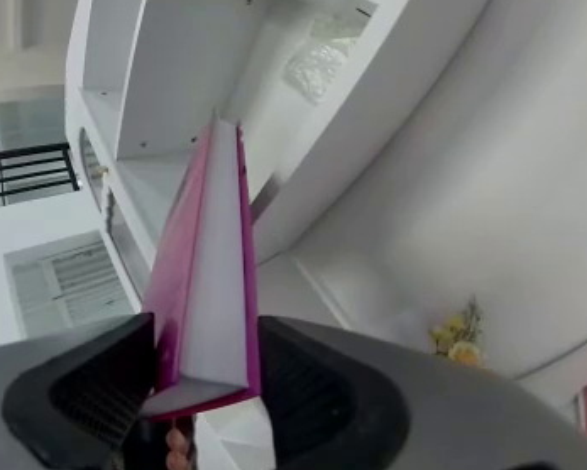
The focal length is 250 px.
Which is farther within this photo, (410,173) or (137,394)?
(410,173)

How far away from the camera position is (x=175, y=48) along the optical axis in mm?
290

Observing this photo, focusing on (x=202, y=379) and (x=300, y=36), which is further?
(x=300, y=36)

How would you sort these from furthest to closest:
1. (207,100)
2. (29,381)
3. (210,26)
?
(207,100) > (210,26) > (29,381)

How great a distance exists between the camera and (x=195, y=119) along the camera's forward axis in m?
0.45

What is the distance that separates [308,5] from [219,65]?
184mm

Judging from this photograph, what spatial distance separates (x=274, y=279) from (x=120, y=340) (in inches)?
15.89

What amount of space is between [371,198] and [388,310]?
18.4 centimetres

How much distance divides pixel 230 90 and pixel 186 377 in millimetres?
508

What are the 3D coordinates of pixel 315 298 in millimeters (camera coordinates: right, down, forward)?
(43, 118, 499)

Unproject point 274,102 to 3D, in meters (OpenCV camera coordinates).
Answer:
(-0.023, -0.232, 0.416)

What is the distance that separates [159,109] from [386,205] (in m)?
0.40

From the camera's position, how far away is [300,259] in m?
0.51

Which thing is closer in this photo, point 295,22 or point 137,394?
point 137,394

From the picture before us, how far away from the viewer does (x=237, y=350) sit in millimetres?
94

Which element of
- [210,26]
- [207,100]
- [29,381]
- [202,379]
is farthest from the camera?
[207,100]

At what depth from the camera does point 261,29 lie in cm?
36.6

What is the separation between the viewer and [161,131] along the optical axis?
16.05 inches

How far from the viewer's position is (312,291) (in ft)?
1.65

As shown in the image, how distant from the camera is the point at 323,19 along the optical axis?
31.0cm

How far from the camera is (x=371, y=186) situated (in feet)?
1.27

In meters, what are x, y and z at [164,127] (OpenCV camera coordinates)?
(-0.235, -0.201, 0.408)

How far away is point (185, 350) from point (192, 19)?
0.41 meters
